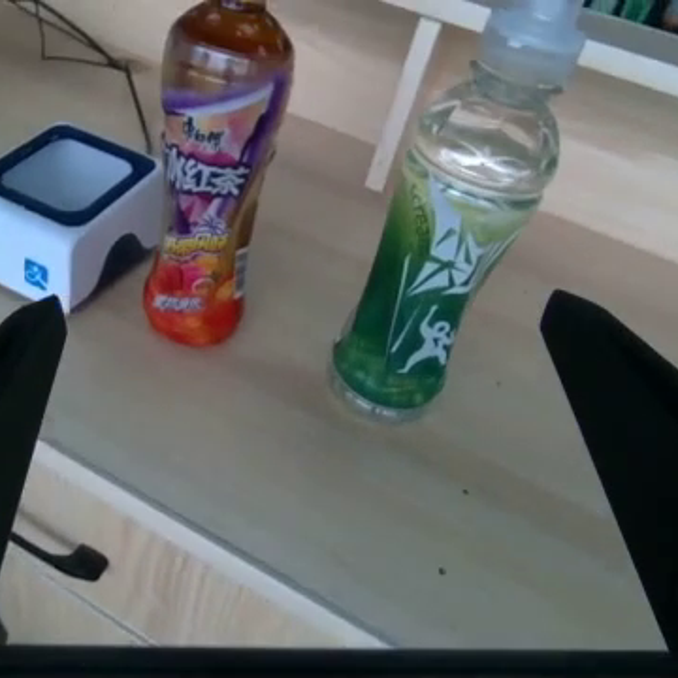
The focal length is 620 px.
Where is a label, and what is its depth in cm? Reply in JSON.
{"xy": [221, 129], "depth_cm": 28.4}
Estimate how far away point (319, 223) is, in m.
0.523
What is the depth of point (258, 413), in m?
0.360
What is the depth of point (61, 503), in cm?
33.7
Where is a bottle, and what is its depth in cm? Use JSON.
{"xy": [481, 161], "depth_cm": 24.8}
